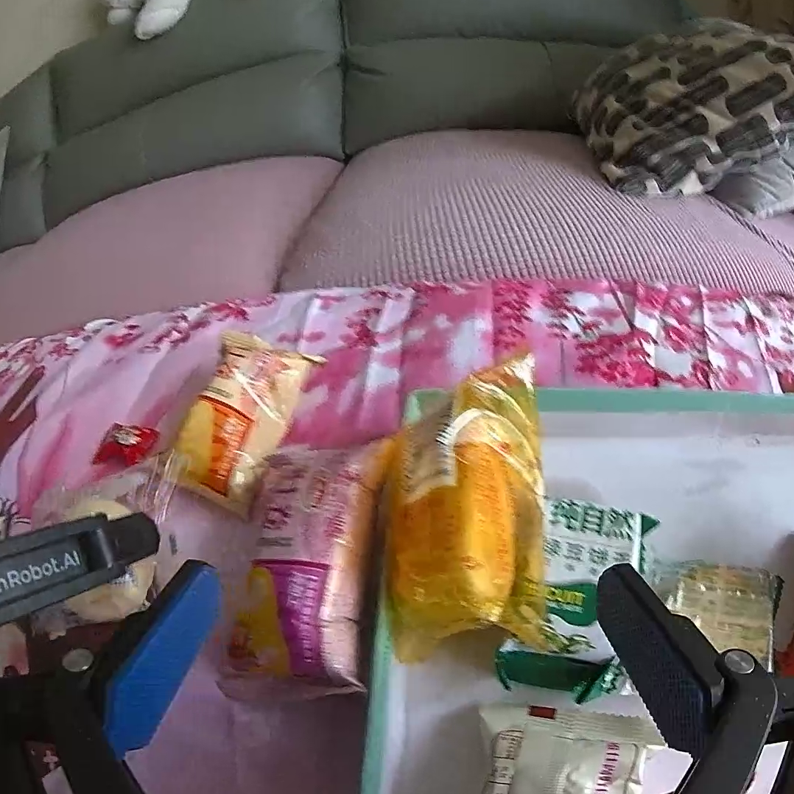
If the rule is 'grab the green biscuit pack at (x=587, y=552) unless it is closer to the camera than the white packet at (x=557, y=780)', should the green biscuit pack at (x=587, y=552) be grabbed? yes
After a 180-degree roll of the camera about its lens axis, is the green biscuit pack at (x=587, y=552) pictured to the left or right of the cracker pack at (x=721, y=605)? right
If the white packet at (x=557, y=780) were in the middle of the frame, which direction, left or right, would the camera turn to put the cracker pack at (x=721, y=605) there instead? right
